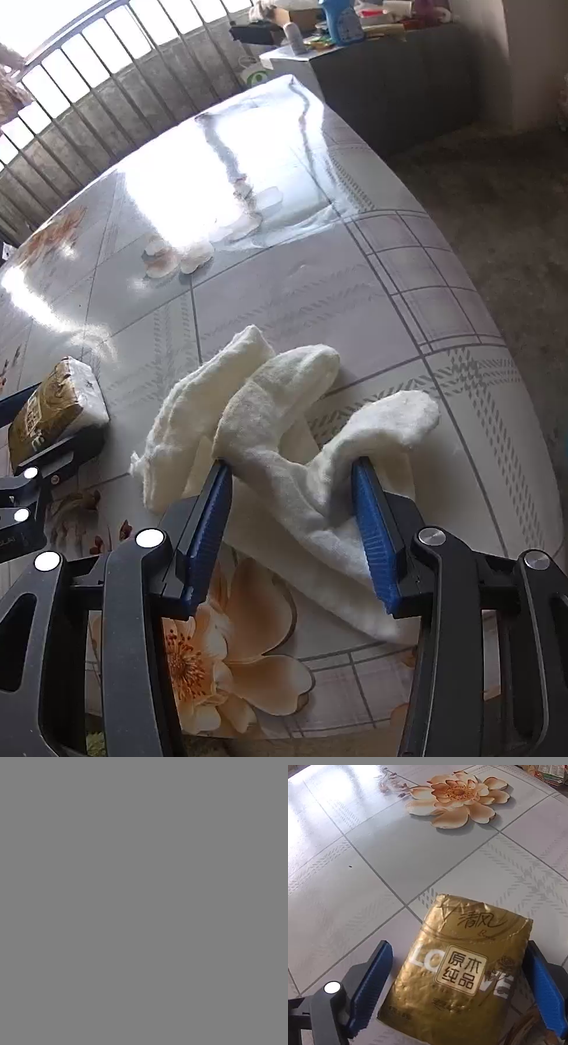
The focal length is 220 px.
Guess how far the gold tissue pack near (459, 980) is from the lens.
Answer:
3.4 inches
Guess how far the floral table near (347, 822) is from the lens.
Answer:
7.4 inches
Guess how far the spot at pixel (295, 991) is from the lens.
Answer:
4.6 inches
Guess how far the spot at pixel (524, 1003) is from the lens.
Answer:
4.0 inches
